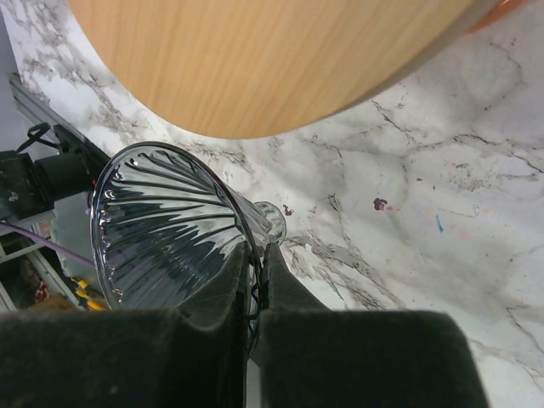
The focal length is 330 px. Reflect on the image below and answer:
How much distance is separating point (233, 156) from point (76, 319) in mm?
255

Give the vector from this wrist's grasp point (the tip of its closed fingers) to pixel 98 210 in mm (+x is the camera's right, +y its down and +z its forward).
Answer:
(-85, -17, 21)

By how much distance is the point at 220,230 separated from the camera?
189mm

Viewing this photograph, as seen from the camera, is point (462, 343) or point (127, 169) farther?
point (127, 169)

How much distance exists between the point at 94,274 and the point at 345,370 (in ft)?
2.74

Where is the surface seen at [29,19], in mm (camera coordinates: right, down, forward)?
(-338, -258, 454)

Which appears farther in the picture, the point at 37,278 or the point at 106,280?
the point at 37,278

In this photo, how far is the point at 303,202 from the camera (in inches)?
9.89

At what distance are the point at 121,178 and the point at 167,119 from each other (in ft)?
0.34

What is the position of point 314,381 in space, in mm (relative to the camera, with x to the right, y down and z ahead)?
(4, 16, 30)

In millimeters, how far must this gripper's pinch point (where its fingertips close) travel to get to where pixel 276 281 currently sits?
53

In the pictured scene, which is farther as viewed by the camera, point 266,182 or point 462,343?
point 266,182

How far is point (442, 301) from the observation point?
0.21 m

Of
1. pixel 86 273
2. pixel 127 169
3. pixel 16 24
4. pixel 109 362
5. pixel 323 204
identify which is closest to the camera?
pixel 109 362

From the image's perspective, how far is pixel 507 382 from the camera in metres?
0.20

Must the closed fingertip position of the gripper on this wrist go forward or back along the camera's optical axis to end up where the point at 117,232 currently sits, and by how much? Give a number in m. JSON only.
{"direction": "forward", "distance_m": 0.029}

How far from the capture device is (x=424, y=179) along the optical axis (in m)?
0.18

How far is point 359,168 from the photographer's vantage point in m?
0.21

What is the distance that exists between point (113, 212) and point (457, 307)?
0.21m

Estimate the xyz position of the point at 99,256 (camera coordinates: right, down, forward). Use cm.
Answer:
(-9.3, 2.6, 17.6)

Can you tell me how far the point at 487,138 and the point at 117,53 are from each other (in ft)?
0.53

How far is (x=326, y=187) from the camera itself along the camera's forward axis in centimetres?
23.1

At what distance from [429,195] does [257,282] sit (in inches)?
4.56

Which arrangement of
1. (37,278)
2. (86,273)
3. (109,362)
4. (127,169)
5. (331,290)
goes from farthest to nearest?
(37,278)
(86,273)
(331,290)
(127,169)
(109,362)

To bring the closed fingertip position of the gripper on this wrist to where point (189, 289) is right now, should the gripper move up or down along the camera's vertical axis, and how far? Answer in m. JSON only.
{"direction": "down", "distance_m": 0.027}

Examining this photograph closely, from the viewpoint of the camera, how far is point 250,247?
136mm

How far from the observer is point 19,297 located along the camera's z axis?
7.452 ft
